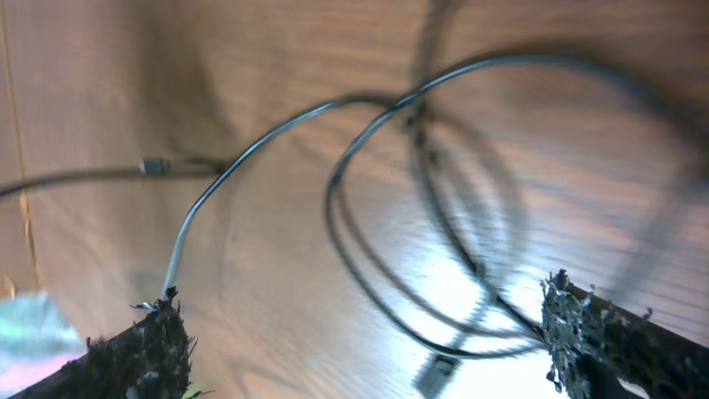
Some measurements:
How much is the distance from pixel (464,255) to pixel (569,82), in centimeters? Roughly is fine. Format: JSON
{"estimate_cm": 9}

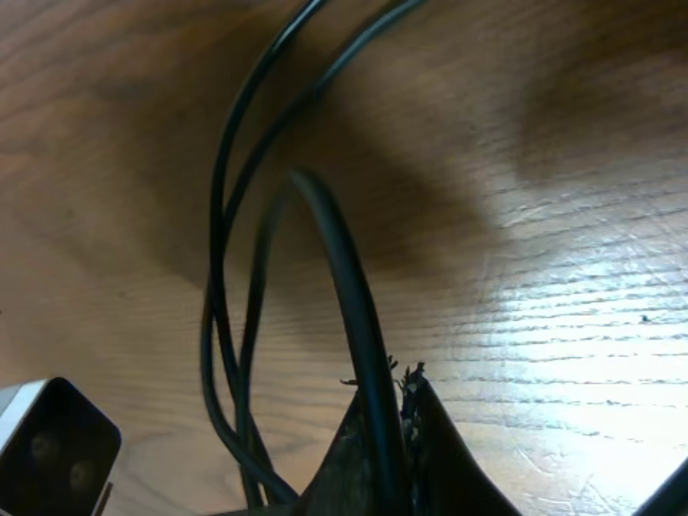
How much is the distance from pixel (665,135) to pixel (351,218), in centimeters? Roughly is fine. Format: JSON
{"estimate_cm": 10}

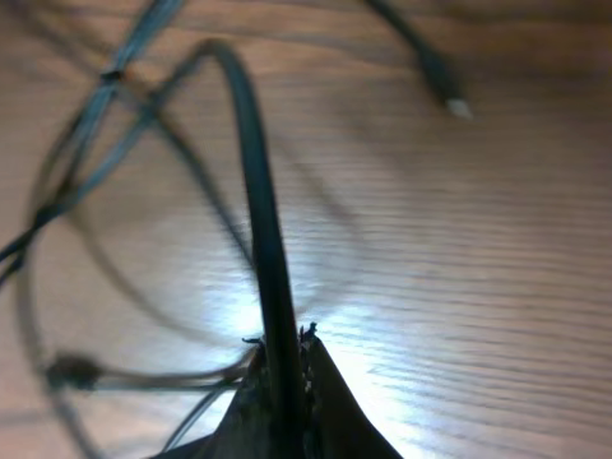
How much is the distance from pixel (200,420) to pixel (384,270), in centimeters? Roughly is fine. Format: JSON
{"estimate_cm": 12}

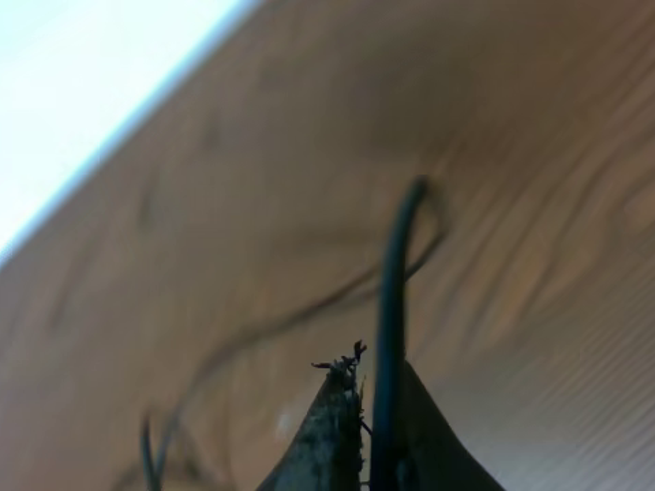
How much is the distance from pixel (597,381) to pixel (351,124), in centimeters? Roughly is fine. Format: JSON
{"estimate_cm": 25}

